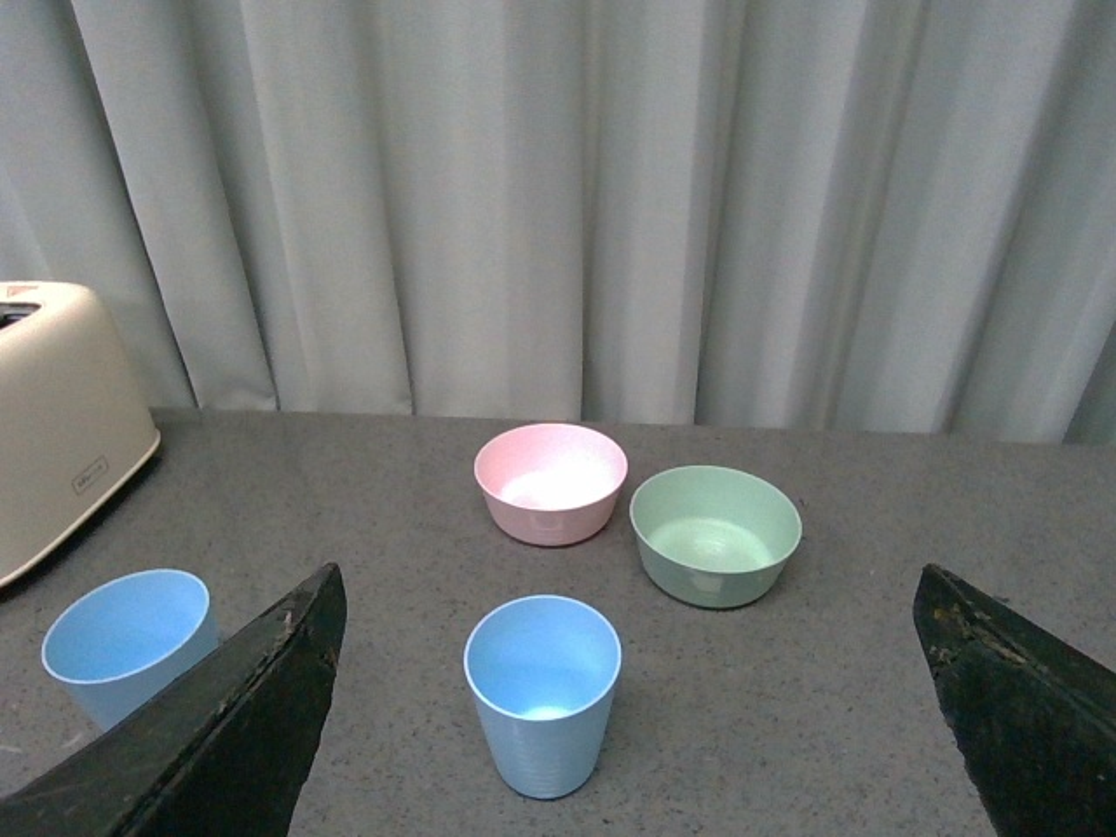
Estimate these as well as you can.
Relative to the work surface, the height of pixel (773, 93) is 0.298 m.
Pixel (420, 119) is 0.279 m above the work surface.
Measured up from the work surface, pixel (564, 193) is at 0.222 m.
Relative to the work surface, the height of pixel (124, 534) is 0.000 m.
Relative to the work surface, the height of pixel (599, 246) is 0.170 m.
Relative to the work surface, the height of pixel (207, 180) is 0.233 m.
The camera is 0.351 m above the work surface.
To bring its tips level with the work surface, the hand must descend 0.281 m.
